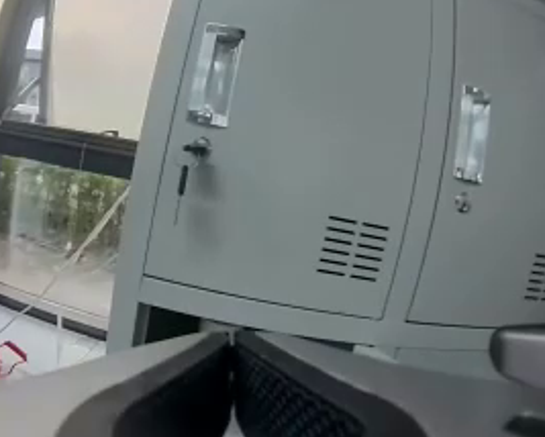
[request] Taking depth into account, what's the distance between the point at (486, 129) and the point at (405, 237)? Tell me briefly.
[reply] roughly 160 millimetres
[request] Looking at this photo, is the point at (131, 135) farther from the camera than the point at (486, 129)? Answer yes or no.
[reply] yes
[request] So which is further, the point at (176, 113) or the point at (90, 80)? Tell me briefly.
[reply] That would be the point at (90, 80).
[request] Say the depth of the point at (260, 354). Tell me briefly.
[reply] Its depth is about 95 millimetres.
